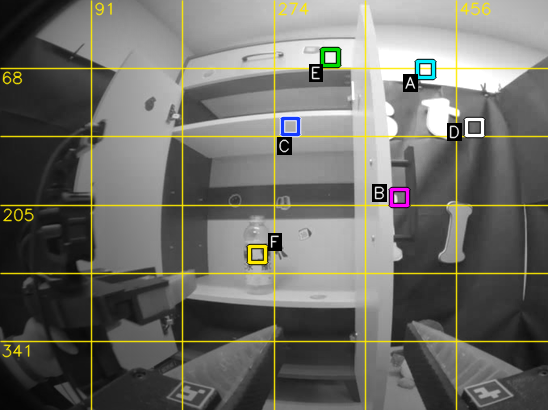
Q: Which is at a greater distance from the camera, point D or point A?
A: point A
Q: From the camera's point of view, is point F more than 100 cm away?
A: no
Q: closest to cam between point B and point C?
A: point C
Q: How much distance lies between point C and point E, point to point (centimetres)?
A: 23.8
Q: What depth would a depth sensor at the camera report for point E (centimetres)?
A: 55.4
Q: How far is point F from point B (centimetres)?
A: 65.2
